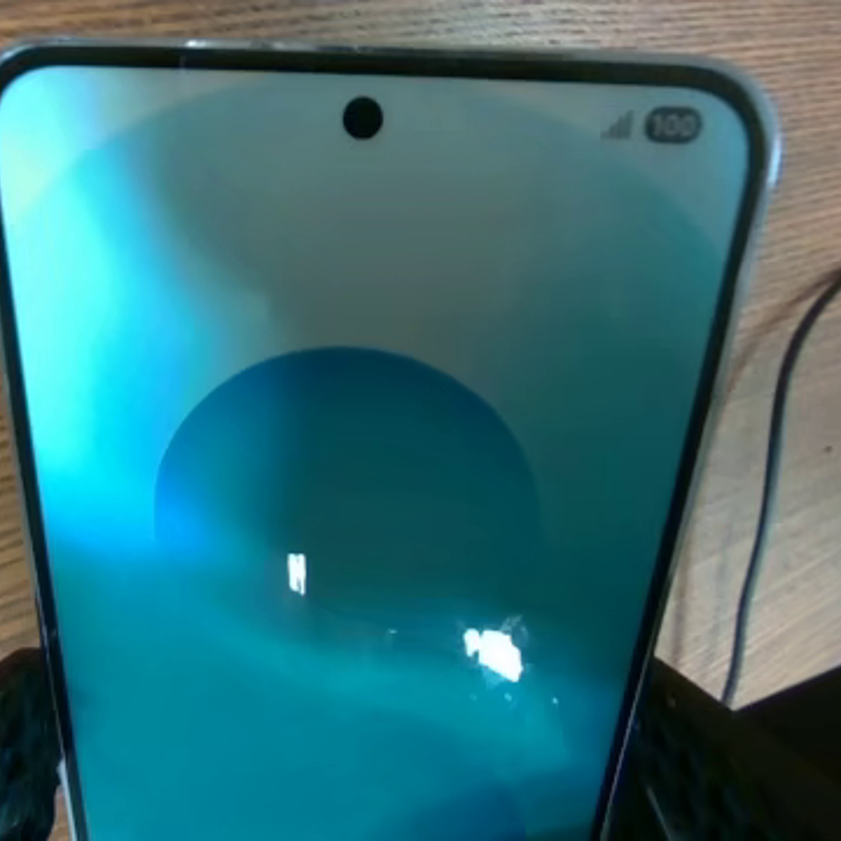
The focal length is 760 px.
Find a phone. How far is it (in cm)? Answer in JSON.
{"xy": [367, 260], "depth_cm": 7.0}
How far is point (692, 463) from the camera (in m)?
0.077
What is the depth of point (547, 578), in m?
0.082
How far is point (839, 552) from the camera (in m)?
0.326
